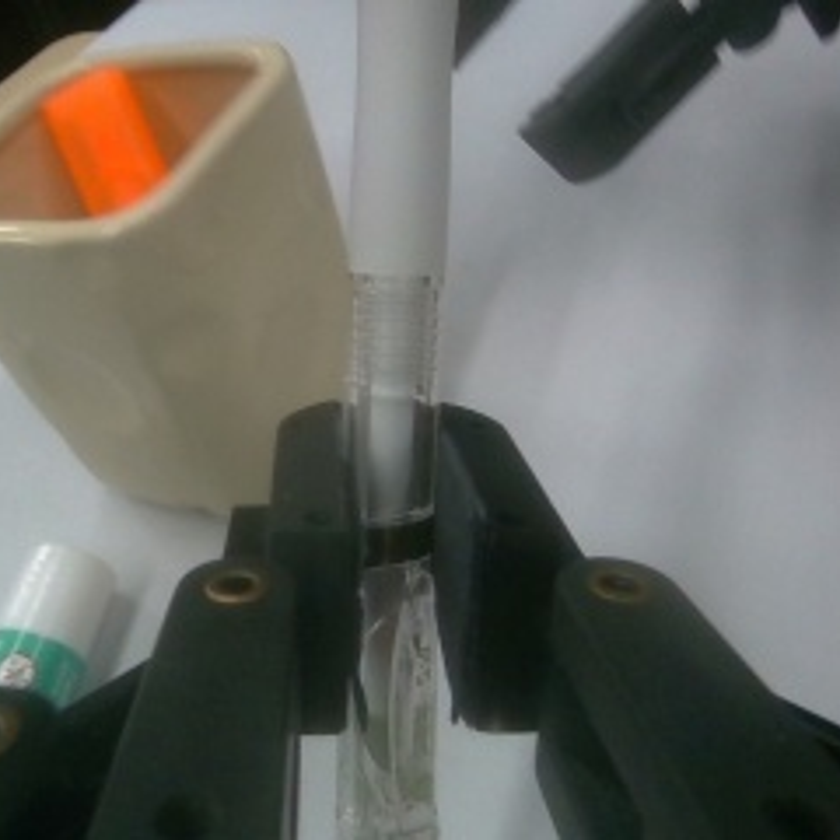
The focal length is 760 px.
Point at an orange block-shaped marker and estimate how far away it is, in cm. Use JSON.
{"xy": [92, 110], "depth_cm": 19.9}
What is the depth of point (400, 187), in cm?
8.4
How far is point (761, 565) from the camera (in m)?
0.18
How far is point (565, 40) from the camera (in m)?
0.38
